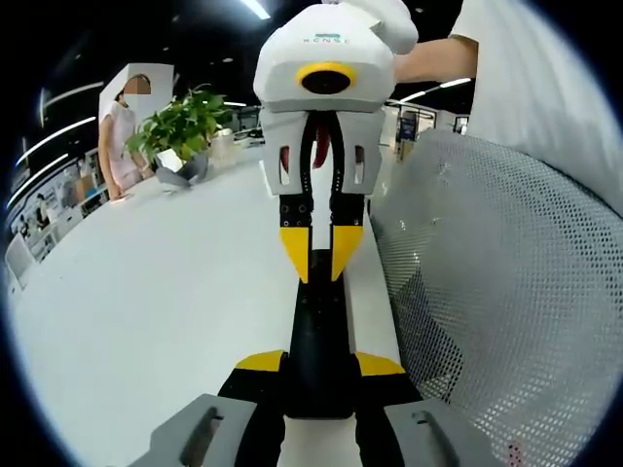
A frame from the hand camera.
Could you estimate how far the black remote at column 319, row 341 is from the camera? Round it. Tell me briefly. Depth: 5 inches.
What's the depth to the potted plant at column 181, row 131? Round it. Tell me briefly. Somewhere near 17 inches.
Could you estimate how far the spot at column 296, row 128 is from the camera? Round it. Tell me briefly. About 5 inches from the camera.
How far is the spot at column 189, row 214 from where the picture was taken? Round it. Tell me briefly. Looks like 13 inches.
